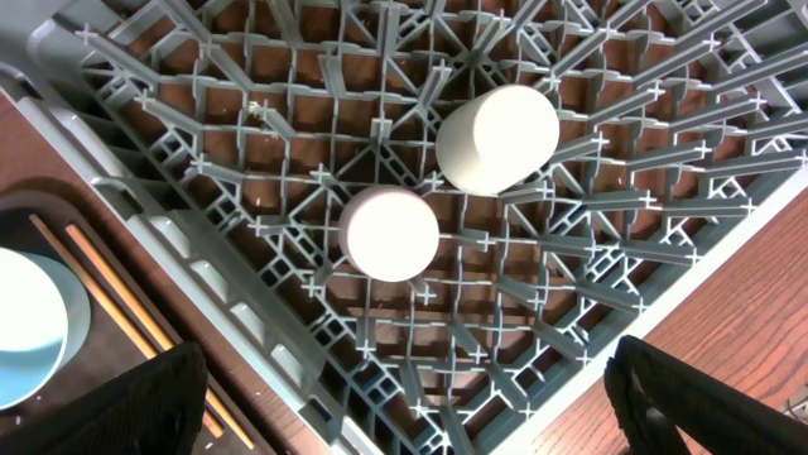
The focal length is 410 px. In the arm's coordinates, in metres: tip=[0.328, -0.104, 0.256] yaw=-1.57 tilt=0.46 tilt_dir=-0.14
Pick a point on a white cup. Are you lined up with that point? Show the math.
White cup: pixel (498, 134)
Spot straight below the gripper: (380, 275)
Error right in the picture ≈ 0.072 m
Error up in the picture ≈ 0.098 m
Picture right, in the arm's axes = (cos(yaw), sin(yaw)) = (cos(-1.57), sin(-1.57)) = (0.001, -1.000)
Picture up, in the arm's axes = (-sin(yaw), cos(yaw)) = (1.000, 0.001)
Move = error right × picture right + error up × picture up = 0.072 × (0.001, -1.000) + 0.098 × (1.000, 0.001) = (0.098, -0.072) m
Target = tip + move = (0.328, -0.104) + (0.098, -0.072) = (0.426, -0.176) m
Distance to move = √(0.098² + (-0.072)²) = 0.122 m
Lined up (within 0.02 m)? 0.122 ≥ 0.02, so no
